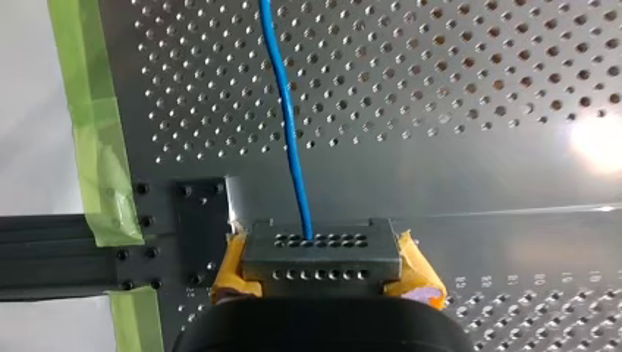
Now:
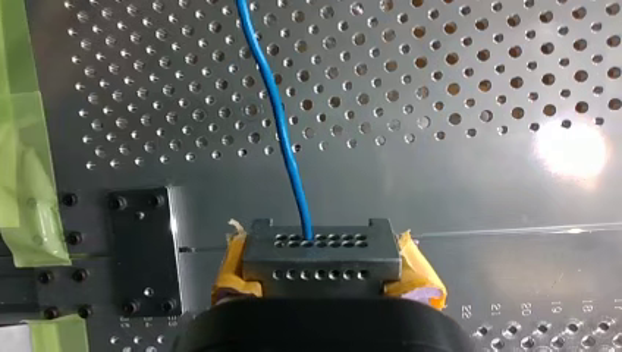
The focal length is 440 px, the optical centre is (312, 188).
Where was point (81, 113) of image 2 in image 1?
[150, 116]
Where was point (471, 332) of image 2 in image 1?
[489, 300]
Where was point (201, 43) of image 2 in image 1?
[251, 54]
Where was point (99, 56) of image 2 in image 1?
[164, 67]
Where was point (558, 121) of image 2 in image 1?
[564, 114]
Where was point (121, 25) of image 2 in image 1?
[182, 40]
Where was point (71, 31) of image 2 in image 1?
[140, 46]
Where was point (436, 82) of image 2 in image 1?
[455, 83]
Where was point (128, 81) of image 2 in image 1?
[190, 88]
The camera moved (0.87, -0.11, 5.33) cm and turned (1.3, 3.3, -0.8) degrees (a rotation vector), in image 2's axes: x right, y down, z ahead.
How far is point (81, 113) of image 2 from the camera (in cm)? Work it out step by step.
In image 1: (150, 116)
Lens distortion: small
With the camera's turn undone = (150, 116) rotated by (-1.3, -3.3, 0.8) degrees = (122, 122)
Disparity in x = 122 - 81 = 41 px
Pixels from centre = 122 - 312 = -190 px
Depth = (focal length * move right - pixels from centre * move ahead) / disparity = (440 * 0.87 - (-190) * 5.33) / 41 = (382.8 - (-1012.7)) / 41 = 1395.5 / 41 = 34.0 cm
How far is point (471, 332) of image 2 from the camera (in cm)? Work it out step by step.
In image 1: (489, 300)
Lens distortion: small
With the camera's turn undone = (489, 300) rotated by (-1.3, -3.3, 0.8) degrees = (460, 310)
Disparity in y = 310 - 332 = -22 px
Pixels from centre = 310 - 188 = 122 px
Depth = (focal length * move down - pixels from centre * move ahead) / disparity = (440 * (-0.11) - 122 * 5.33) / (-22) = (-48.4 - 650.26) / (-22) = -698.66 / (-22) = 31.8 cm
